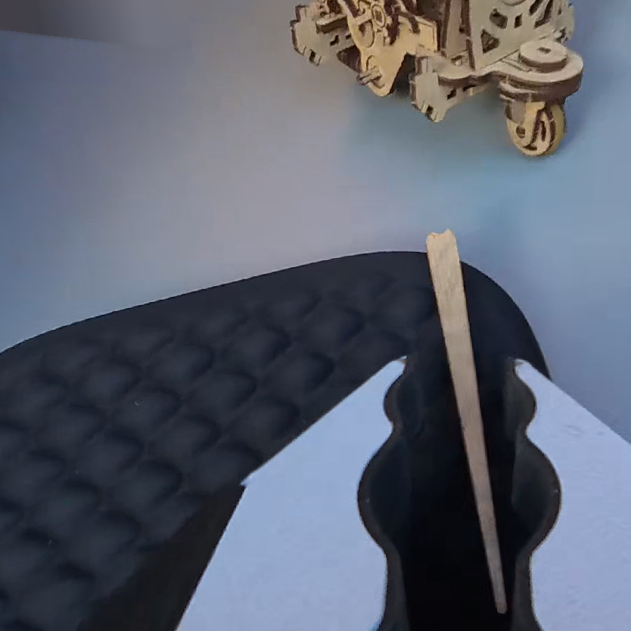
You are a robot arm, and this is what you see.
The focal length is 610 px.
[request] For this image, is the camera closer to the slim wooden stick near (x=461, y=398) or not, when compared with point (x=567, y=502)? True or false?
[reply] False.
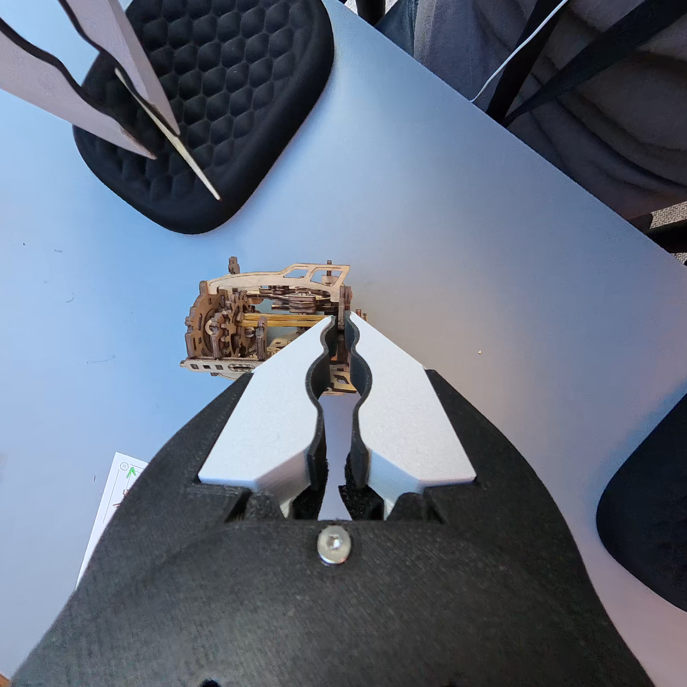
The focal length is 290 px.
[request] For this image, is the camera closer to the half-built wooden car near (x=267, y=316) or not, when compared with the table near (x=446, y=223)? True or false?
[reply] True.
